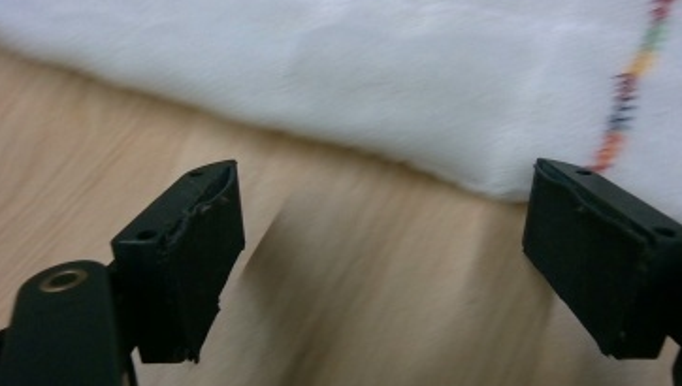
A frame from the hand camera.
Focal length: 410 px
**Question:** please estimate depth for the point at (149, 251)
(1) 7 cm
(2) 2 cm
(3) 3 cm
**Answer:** 1

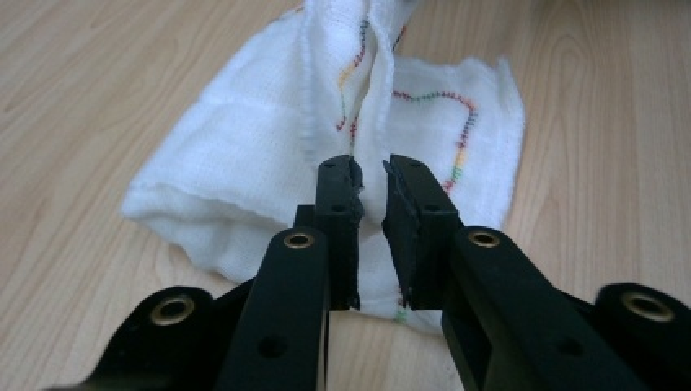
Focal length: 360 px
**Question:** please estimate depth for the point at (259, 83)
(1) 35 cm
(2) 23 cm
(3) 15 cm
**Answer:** 3

